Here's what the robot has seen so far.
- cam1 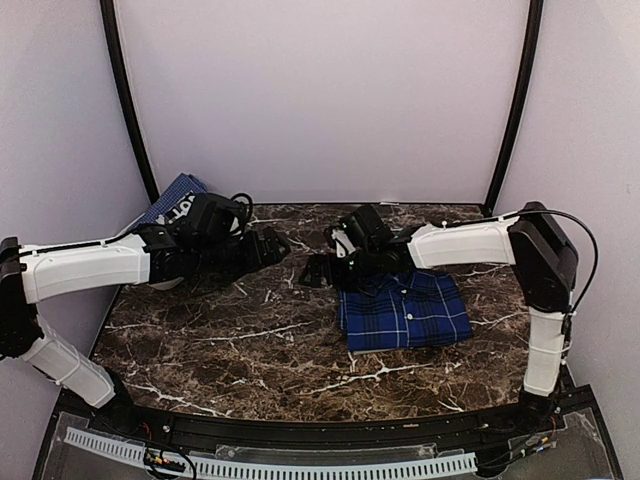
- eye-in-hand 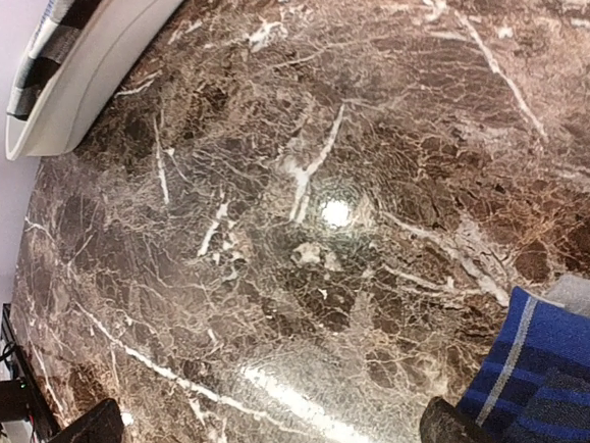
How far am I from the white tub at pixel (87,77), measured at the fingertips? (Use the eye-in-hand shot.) Roughly 13.2 inches.
